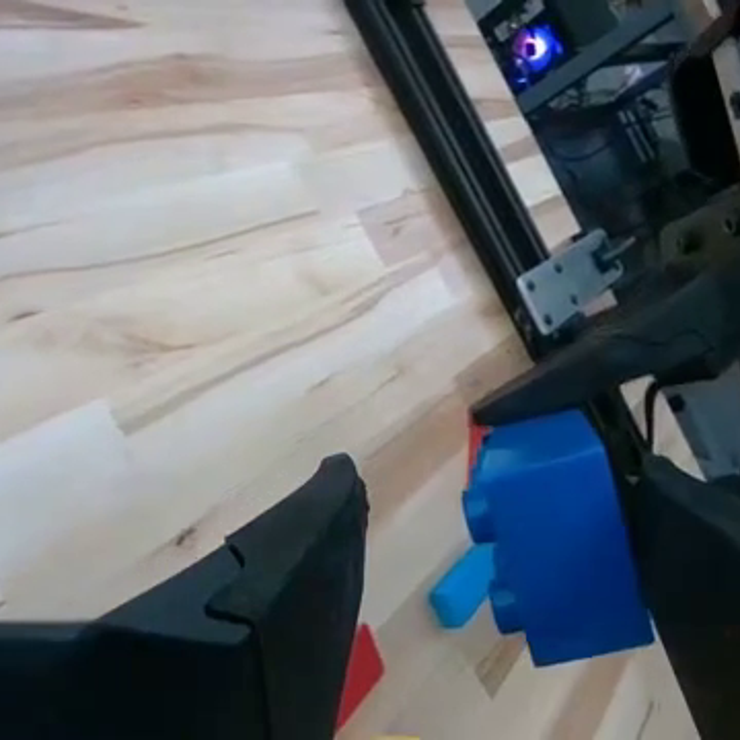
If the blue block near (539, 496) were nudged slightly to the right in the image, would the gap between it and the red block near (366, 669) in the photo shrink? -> No.
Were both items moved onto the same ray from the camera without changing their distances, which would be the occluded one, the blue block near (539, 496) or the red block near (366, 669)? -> The red block.
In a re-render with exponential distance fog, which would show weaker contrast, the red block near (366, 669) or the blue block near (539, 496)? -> The red block.
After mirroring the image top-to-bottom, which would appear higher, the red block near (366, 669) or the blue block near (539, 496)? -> The red block.
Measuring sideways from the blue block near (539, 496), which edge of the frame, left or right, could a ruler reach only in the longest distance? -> Left.
